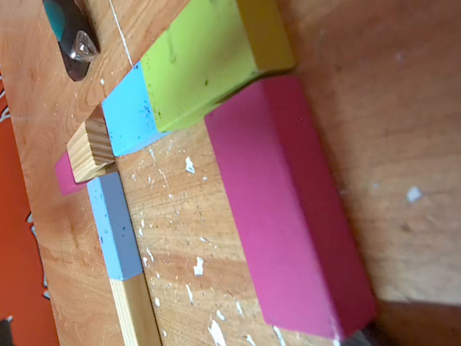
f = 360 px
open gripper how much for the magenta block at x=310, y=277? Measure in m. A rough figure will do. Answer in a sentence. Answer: The true width of the magenta block at x=310, y=277 is 0.03 metres.
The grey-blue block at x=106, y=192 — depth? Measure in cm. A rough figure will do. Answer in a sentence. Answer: From the viewpoint of this photo, the grey-blue block at x=106, y=192 is 23 centimetres away.
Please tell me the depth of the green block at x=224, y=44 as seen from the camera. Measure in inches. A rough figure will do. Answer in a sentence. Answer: The green block at x=224, y=44 lies at roughly 4 inches from the camera.
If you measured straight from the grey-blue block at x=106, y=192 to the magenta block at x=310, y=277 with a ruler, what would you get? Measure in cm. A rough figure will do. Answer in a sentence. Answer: The direct distance between the grey-blue block at x=106, y=192 and the magenta block at x=310, y=277 works out to 16 centimetres.
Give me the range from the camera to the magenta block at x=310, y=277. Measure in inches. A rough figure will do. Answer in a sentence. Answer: The magenta block at x=310, y=277 has a depth from the camera of 3 inches.
